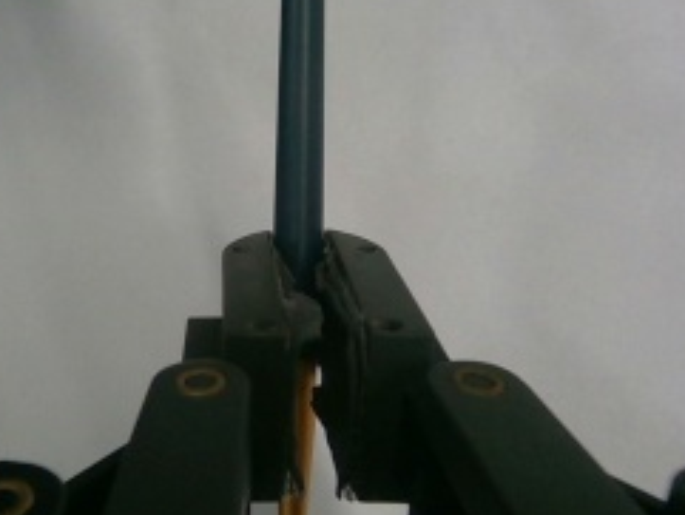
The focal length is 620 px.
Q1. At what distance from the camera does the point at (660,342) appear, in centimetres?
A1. Roughly 17.4 centimetres.

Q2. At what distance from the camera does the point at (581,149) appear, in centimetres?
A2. Roughly 19.2 centimetres.

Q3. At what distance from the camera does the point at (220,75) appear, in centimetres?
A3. Roughly 20.6 centimetres.

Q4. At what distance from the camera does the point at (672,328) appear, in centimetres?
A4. Roughly 17.5 centimetres.

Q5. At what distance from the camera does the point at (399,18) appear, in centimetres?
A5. Roughly 20.9 centimetres.

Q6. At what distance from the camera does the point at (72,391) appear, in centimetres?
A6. Roughly 17.5 centimetres.

